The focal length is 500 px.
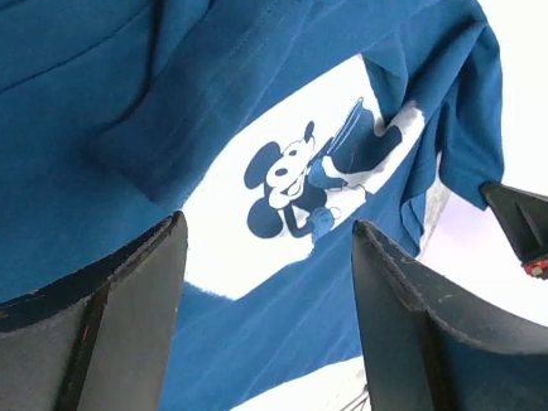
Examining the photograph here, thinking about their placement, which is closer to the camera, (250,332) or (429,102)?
(250,332)

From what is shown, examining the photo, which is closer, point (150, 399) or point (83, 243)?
point (150, 399)

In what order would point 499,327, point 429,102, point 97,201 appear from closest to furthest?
point 499,327 → point 97,201 → point 429,102

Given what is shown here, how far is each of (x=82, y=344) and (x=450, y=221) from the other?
27.53 inches

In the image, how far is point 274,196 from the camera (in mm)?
290

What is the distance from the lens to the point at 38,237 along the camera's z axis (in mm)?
169

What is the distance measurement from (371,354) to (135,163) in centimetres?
10.4

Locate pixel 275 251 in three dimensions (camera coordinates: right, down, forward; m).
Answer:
(0.001, 0.026, 0.283)

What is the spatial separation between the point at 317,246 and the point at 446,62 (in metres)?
0.179

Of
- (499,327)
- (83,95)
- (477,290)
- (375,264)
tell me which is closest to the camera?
(499,327)

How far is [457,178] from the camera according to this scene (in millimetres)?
492

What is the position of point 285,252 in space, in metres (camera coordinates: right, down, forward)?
(0.007, 0.027, 0.287)

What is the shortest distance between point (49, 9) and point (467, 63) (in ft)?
1.258

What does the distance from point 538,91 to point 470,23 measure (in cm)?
33.6

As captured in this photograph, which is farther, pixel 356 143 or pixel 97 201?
pixel 356 143

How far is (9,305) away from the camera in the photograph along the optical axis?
8.4 cm

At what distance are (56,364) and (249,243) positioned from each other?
21.0 centimetres

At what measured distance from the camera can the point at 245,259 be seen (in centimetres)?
27.5

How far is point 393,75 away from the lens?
0.312m

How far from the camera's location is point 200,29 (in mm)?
172

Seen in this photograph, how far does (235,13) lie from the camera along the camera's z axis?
172mm

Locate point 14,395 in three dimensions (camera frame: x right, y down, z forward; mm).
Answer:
(-31, 23, 61)

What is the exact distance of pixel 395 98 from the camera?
343 millimetres
